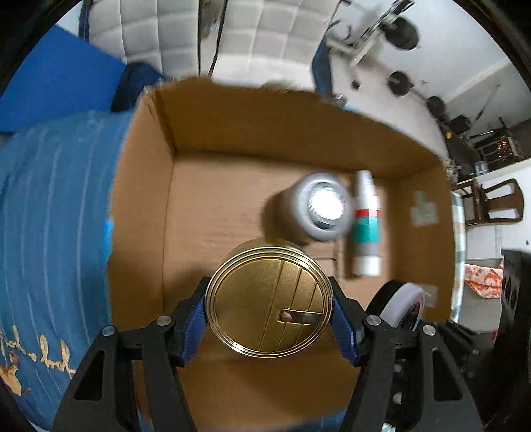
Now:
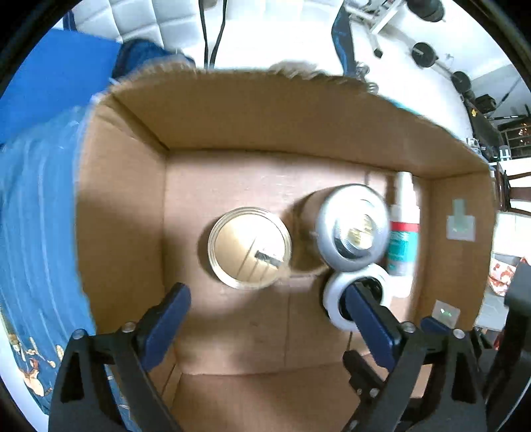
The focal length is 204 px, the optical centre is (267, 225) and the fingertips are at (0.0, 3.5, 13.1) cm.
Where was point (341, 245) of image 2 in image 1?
[313, 217]
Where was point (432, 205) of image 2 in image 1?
[395, 202]
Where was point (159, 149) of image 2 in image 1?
[171, 149]
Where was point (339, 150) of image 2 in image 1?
[310, 153]
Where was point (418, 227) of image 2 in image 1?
[380, 215]
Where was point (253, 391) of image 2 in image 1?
[243, 377]
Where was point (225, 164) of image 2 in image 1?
[220, 165]
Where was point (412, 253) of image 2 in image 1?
[375, 236]
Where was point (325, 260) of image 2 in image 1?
[301, 232]
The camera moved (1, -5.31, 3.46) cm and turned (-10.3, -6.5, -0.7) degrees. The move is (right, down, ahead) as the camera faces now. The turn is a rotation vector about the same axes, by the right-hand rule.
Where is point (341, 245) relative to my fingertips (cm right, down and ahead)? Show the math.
In image 1: (313, 217)
Lens distortion: small
With the camera's turn undone = (313, 217) rotated by (10.3, 6.5, 0.7) degrees = (340, 179)
Disparity in y = 179 - 245 = -66 px
Pixels from centre = 179 - 225 = -46 px
Depth = (focal length · move down - pixels from centre · move ahead) / disparity = (204 · (-5.31) - (-46) · 3.46) / (-66) = (-1083.24 - (-159.16)) / (-66) = -924.08 / (-66) = 14.0 cm
Right of the camera ≈ 5.3 cm
Down from the camera ≈ 1.4 cm
From the fingertips = (right, down, depth) - fingertips = (5.3, 1.4, 14.0) - (0.0, 3.5, 13.1) = (5.3, -2.1, 0.9) cm
Would closing now pinch that exact spot? no
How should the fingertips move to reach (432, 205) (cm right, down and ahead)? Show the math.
In image 1: (395, 202)
Lens distortion: significant, but it mostly cancels in the depth
With the camera's turn undone = (395, 202) rotated by (10.3, 6.5, 0.7) degrees = (437, 162)
Disparity in y = 162 - 205 = -43 px
Pixels from centre = 162 - 225 = -63 px
Depth = (focal length · move down - pixels from centre · move ahead) / disparity = (204 · (-5.31) - (-63) · 3.46) / (-43) = (-1083.24 - (-217.98)) / (-43) = -865.26 / (-43) = 20.1 cm
Right of the camera ≈ 21.6 cm
Down from the camera ≈ -2.5 cm
From the fingertips = (right, down, depth) - fingertips = (21.6, -2.5, 20.1) - (0.0, 3.5, 13.1) = (21.6, -6.0, 7.0) cm
Would closing now pinch that exact spot? no
